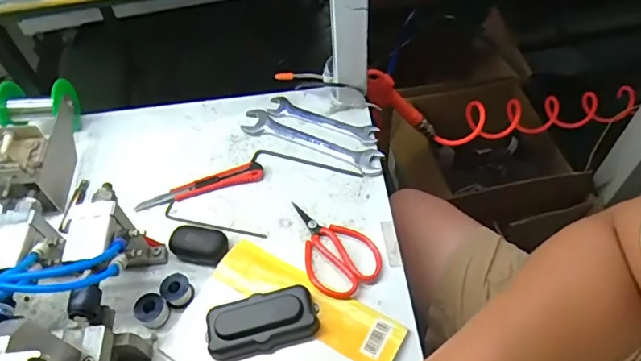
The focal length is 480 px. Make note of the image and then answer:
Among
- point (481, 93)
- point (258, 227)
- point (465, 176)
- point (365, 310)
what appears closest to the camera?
point (365, 310)

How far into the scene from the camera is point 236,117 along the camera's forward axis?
2.142ft

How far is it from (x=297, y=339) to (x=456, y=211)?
32.3cm

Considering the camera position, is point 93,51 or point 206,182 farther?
point 93,51

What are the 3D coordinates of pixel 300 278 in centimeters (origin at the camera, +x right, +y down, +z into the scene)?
(-2.1, 10.3, 50.4)

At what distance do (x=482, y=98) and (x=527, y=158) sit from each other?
18.5 cm

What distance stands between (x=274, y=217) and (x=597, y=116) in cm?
79.0

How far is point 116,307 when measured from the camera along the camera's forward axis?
503mm

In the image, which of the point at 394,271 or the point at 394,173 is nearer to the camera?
the point at 394,271

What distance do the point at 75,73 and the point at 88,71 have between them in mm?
62

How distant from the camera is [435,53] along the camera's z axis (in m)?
1.283

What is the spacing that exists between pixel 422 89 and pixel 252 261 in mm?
740

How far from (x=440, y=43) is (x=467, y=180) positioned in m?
0.362

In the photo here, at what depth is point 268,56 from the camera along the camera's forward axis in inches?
48.86

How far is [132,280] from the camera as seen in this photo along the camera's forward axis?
0.522m

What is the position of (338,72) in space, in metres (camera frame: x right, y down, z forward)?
(0.023, -0.140, 0.623)

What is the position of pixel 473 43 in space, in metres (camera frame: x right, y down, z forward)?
(0.376, -0.335, 1.179)

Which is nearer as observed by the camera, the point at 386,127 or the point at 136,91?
the point at 386,127

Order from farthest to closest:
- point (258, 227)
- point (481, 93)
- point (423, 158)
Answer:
point (481, 93)
point (423, 158)
point (258, 227)

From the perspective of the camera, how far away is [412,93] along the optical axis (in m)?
1.134

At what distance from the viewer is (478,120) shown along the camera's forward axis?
33.61 inches

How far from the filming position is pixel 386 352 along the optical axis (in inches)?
17.81

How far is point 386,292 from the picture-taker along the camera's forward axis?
49.9cm
